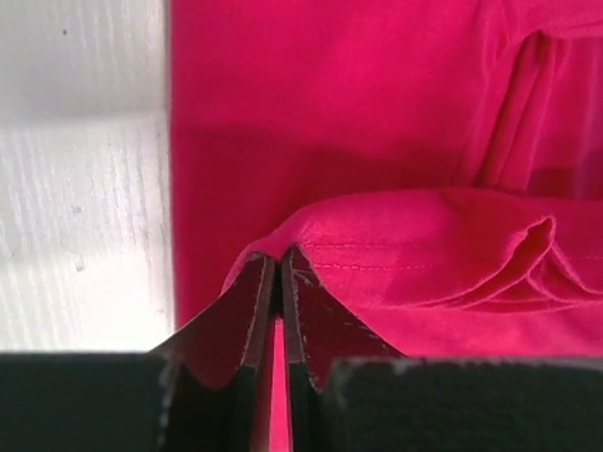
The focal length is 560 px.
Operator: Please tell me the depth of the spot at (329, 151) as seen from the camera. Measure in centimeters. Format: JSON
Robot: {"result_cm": 19.6}
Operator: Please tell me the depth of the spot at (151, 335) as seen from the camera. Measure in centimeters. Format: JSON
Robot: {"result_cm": 22.0}
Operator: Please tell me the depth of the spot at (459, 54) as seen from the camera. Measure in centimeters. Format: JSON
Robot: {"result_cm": 19.2}
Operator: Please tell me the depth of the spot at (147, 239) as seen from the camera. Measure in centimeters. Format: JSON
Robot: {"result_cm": 19.8}
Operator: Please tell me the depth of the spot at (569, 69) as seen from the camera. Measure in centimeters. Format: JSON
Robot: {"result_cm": 21.1}
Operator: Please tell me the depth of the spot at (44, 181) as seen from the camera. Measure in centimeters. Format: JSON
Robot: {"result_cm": 17.6}
